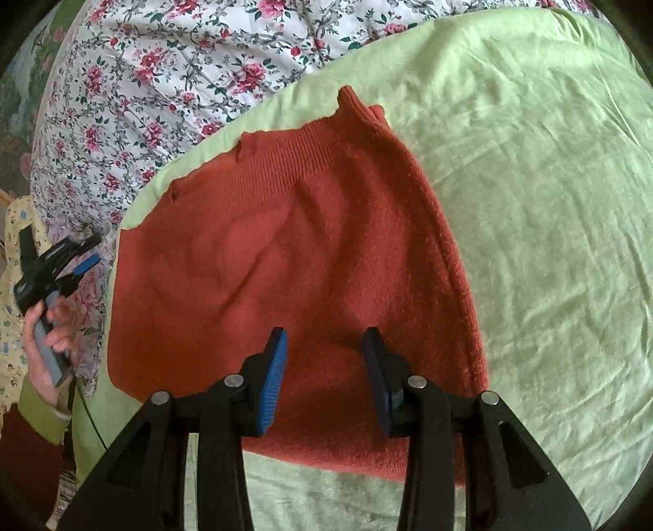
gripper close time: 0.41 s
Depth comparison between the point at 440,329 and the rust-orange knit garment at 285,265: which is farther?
the rust-orange knit garment at 285,265
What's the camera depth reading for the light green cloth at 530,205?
10.7 cm
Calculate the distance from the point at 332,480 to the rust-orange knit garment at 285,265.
15.7 cm
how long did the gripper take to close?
The gripper took 0.41 s to close.
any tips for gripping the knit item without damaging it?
Pinch a fold of the fabric gently and lift slowly so the knit doesn't snag or stretch.
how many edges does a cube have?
A cube has 12 edges.
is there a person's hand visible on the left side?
Yes, a hand is holding a black device on the left.
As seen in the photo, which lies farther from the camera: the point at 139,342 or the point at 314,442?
the point at 139,342
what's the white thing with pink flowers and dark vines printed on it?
It's a piece of floral-print fabric, like bedding.
